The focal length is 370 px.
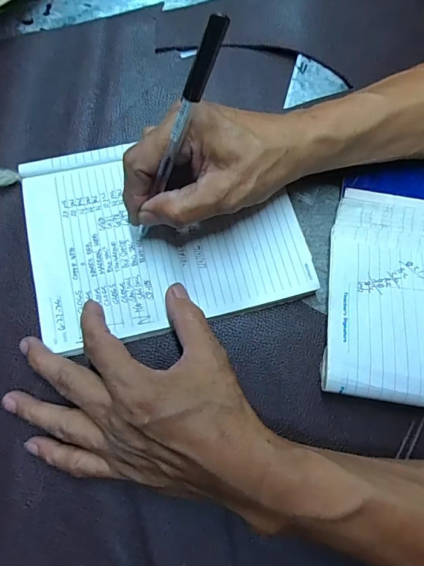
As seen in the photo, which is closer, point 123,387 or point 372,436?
point 123,387

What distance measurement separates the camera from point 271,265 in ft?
0.90

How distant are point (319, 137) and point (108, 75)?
0.20 meters

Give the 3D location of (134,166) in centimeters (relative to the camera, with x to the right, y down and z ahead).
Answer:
(-4.7, -7.1, 22.5)

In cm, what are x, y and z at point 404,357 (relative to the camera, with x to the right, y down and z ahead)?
(12.6, 4.9, 24.4)

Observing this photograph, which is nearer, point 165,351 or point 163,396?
point 163,396

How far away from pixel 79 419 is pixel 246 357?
11.8 cm

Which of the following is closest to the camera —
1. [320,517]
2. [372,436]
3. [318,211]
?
[320,517]

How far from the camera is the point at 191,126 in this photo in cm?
21.7

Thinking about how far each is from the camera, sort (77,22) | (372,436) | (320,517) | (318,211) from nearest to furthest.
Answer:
(320,517) → (372,436) → (318,211) → (77,22)

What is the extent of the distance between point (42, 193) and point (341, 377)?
254 mm

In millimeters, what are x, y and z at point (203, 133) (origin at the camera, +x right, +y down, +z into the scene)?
(-5, -88, 219)

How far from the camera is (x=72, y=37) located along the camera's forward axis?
13.21 inches

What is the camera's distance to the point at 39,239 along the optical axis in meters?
0.27

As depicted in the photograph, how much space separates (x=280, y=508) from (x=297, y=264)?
15.4cm

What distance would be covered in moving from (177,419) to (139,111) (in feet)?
0.82

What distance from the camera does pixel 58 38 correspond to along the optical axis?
0.33 meters

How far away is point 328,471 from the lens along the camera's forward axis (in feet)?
0.66

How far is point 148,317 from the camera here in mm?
264

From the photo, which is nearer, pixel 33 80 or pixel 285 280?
pixel 285 280

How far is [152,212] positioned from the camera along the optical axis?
24.2cm

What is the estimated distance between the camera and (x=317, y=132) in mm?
241

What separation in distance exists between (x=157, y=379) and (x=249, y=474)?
7.1 centimetres
